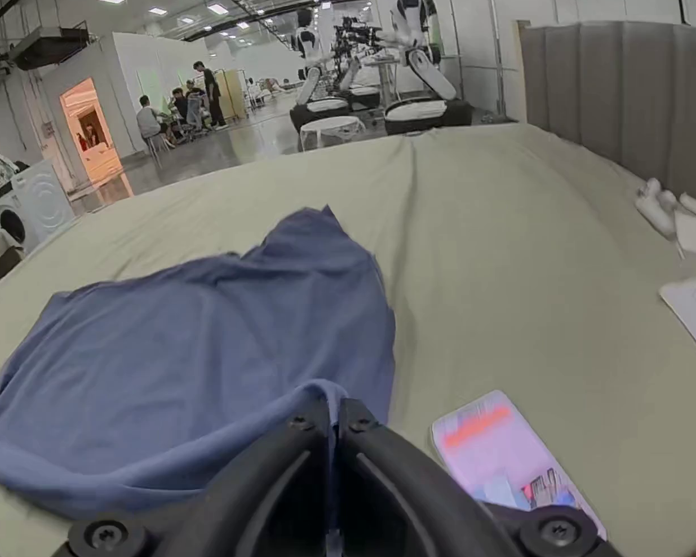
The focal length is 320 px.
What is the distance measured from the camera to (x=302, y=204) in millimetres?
614

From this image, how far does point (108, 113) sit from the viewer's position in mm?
5184

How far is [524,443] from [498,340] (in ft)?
0.348

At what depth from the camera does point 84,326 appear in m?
0.383

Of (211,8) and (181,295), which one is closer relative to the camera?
(181,295)

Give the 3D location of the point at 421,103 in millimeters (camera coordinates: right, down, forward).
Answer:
(598, -1381, 2266)

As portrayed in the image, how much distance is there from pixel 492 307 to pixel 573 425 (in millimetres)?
147

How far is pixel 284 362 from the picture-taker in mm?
284

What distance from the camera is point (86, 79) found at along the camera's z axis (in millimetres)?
4590

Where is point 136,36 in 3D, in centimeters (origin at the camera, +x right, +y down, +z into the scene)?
(-479.7, -554.6, 484.6)

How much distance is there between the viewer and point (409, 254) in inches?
16.25

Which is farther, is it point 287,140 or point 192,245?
point 287,140

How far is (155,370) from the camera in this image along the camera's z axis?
11.89 inches

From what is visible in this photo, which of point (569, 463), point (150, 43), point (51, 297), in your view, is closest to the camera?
point (569, 463)

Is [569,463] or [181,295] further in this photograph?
[181,295]

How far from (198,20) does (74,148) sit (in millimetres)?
4299

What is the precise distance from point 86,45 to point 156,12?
6.453 feet

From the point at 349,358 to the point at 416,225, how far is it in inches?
10.61

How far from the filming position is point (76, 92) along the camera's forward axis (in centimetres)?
475.1

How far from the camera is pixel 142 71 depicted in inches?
206.27

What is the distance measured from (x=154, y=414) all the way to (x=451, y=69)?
4.777 meters

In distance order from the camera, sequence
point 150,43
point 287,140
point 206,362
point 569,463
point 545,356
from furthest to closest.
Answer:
point 150,43
point 287,140
point 206,362
point 545,356
point 569,463

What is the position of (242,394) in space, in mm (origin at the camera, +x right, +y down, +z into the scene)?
(-93, 105, 265)
